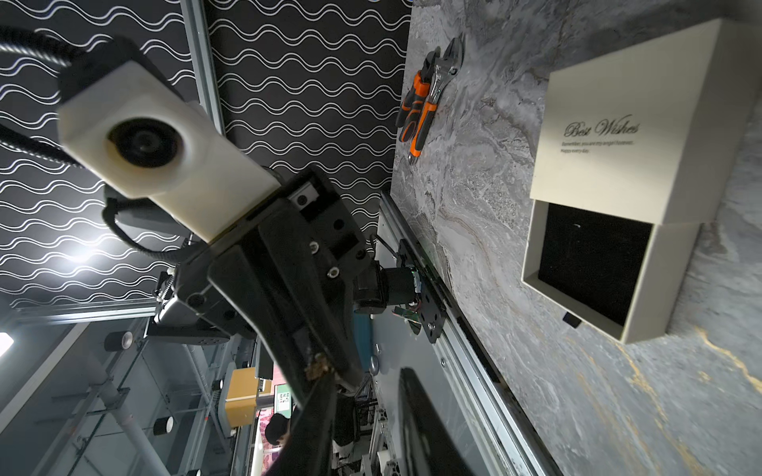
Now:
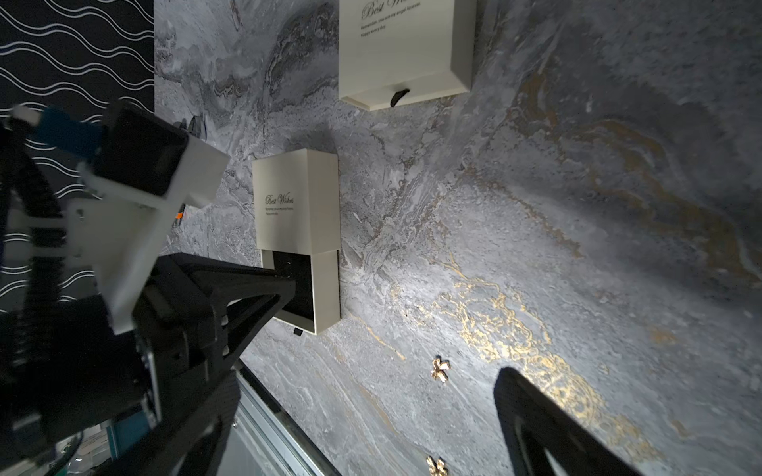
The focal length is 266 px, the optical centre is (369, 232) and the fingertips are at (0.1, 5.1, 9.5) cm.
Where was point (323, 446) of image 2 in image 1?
[562, 463]
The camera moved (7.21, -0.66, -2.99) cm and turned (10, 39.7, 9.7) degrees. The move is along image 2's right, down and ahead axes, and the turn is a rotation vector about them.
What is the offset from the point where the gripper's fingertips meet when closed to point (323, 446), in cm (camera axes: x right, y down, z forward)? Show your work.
Same point in image 1: (562, 463)
Lens distortion: small
Corrected for the turn = (562, 463) rotated by (-10, -39.7, -9.7) degrees = (396, 464)
Parallax in x = 396 - 323 = 73 px
Pixels from centre = 396 - 369 = 27 px
Depth = (focal length * move right - pixels from centre * move ahead) / parallax = (266 * 7.21 - 27 * (-2.99)) / 73 = (1917.86 - (-80.73)) / 73 = 1998.59 / 73 = 27.4 cm
Right of the camera ~ -4.7 cm
Down from the camera ~ 20.6 cm
Offset = (right, down, depth) - fingertips = (-4.7, 20.6, 27.4) - (0.1, 5.1, 9.5) = (-4.8, 15.5, 17.9) cm
Would closing now pinch that exact spot? no
